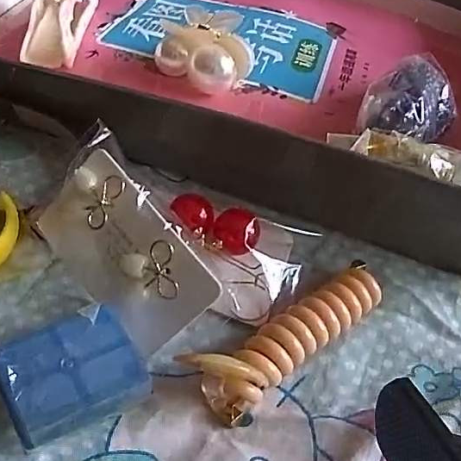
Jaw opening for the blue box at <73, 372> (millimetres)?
Approximately 41 millimetres.
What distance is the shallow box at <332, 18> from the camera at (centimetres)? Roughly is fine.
That's 31 centimetres.
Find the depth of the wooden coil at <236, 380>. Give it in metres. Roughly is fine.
Somewhere near 0.16 metres.
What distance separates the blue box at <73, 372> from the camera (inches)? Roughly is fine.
The blue box at <73, 372> sits about 6 inches away.
